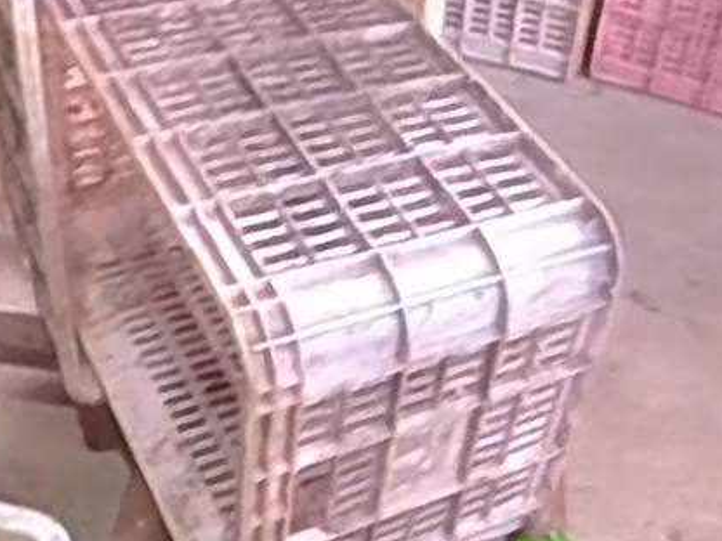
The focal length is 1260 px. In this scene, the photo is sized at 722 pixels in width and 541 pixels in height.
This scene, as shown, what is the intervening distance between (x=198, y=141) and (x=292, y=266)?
131mm

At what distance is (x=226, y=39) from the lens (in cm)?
95.6

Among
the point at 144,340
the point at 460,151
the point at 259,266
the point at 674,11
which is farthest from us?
the point at 674,11

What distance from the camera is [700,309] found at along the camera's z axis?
1.274 metres

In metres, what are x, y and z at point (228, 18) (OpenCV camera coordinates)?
(-0.104, -0.197, 0.975)

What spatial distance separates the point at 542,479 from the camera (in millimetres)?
975

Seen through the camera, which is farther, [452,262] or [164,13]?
[164,13]

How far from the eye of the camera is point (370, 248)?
0.806m

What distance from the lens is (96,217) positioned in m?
1.185

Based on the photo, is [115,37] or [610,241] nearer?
[610,241]

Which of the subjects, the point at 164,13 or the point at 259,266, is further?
the point at 164,13

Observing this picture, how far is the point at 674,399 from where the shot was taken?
1232 millimetres

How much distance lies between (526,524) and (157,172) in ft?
1.359

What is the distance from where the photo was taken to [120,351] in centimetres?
111.7

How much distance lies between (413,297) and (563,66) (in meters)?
0.788

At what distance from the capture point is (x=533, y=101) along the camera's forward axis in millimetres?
1512

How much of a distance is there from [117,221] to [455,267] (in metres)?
0.473

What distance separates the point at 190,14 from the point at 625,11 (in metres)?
0.637

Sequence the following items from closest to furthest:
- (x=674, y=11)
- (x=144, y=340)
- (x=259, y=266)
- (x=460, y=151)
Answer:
(x=259, y=266), (x=460, y=151), (x=144, y=340), (x=674, y=11)

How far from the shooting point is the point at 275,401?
0.776 metres

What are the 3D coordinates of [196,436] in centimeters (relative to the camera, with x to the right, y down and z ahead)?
(-13.8, 13.9, 105.7)

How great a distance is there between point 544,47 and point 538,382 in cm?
69.8

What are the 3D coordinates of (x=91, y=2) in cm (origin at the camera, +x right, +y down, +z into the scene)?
(-21.0, -20.9, 97.0)
